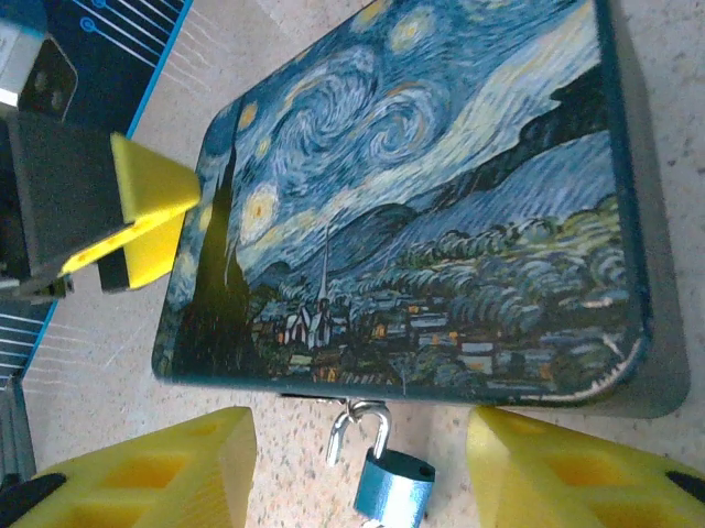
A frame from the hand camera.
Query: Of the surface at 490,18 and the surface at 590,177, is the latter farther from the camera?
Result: No.
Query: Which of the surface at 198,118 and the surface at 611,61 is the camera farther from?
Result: The surface at 198,118.
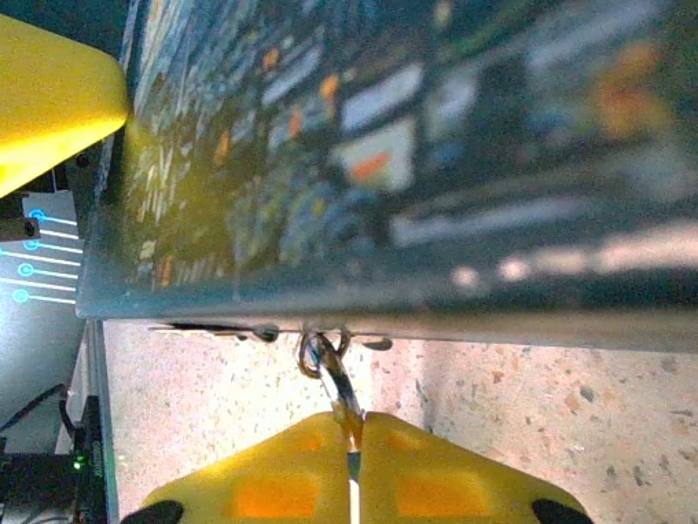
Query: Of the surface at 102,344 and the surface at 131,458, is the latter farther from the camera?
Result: No.
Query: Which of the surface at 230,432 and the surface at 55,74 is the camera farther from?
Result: The surface at 230,432.
